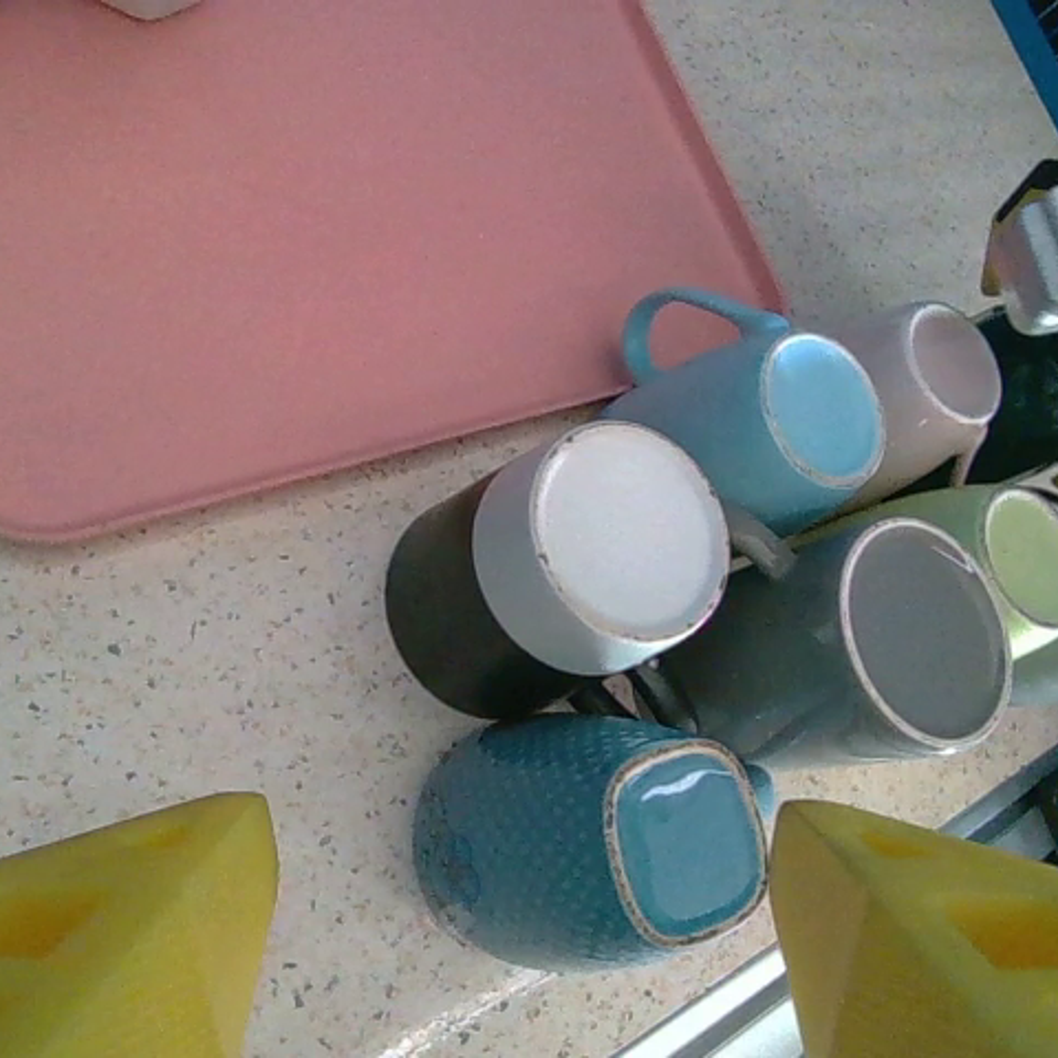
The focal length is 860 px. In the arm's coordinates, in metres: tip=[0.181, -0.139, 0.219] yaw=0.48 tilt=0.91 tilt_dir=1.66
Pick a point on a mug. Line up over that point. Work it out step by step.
Mug: at (585, 843)
Going straight down, the gripper lands at: (235, 837)
Offset right in the image ~ 0.074 m
Offset up in the image ~ 0.000 m
Image right, in the arm's axes = (cos(yaw), sin(yaw)) = (cos(0.48), sin(0.48)) = (0.887, 0.462)
Image up, in the arm's axes = (-sin(yaw), cos(yaw)) = (-0.462, 0.887)
Move = offset right * image right + offset up * image up = 0.074 * (0.887, 0.462) + 0.000 * (-0.462, 0.887) = (0.066, 0.034) m
New position = tip + move = (0.181, -0.139) + (0.066, 0.034) = (0.247, -0.105) m
Length of the move = sqrt(0.066**2 + 0.034**2) = 0.074 m
Lined up before the move (within 0.02 m)? 0.074 >= 0.02, so no
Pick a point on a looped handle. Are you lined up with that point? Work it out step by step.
Looped handle: at (757, 320)
Going straight down, the gripper lands at: (235, 837)
Offset right in the image ~ 0.149 m
Offset up in the image ~ 0.176 m
Image right, in the arm's axes = (cos(yaw), sin(yaw)) = (cos(0.48), sin(0.48)) = (0.887, 0.462)
Image up, in the arm's axes = (-sin(yaw), cos(yaw)) = (-0.462, 0.887)
Move = offset right * image right + offset up * image up = 0.149 * (0.887, 0.462) + 0.176 * (-0.462, 0.887) = (0.051, 0.225) m
New position = tip + move = (0.181, -0.139) + (0.051, 0.225) = (0.232, 0.086) m
Length of the move = sqrt(0.051**2 + 0.225**2) = 0.231 m
Lined up (within 0.02 m)? 0.231 >= 0.02, so no
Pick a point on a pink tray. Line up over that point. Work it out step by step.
Pink tray: at (232, 247)
Going straight down, the gripper lands at: (235, 837)
Offset right in the image ~ -0.026 m
Offset up in the image ~ 0.213 m
Image right, in the arm's axes = (cos(yaw), sin(yaw)) = (cos(0.48), sin(0.48)) = (0.887, 0.462)
Image up, in the arm's axes = (-sin(yaw), cos(yaw)) = (-0.462, 0.887)
Move = offset right * image right + offset up * image up = -0.026 * (0.887, 0.462) + 0.213 * (-0.462, 0.887) = (-0.121, 0.177) m
New position = tip + move = (0.181, -0.139) + (-0.121, 0.177) = (0.060, 0.038) m
Length of the move = sqrt((-0.121)**2 + 0.177**2) = 0.214 m
Lined up before the move (within 0.02 m)? 0.214 >= 0.02, so no
